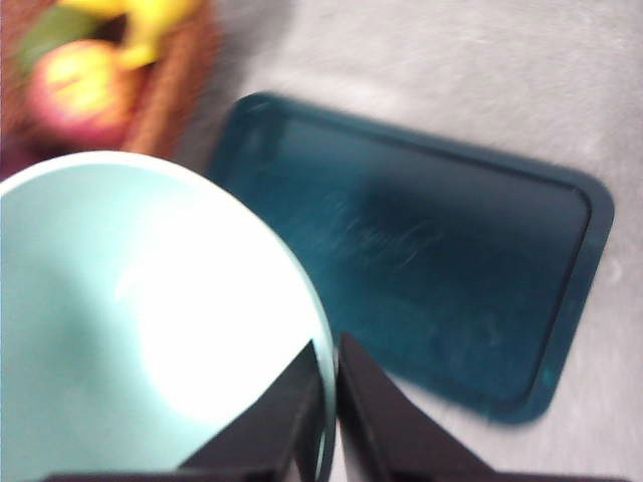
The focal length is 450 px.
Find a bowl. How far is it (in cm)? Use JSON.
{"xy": [141, 322], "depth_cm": 17.1}
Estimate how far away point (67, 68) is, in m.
0.298
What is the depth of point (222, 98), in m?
0.357
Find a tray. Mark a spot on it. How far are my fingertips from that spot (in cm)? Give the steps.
Where the fingertips would meet: pixel (333, 348), depth ≈ 12.3 cm
Tray: pixel (421, 252), depth ≈ 29.4 cm
Forward = object depth - fingertip depth = 29.4 - 12.3 = 17.1 cm
Right of the fingertips ≈ 5.9 cm
Down from the fingertips ≈ -2.1 cm
Straight-line distance = √(forward² + right² + down²) = √(17.1² + 5.9² + (-2.1)²) = 18.2 cm
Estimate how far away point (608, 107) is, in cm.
28.3
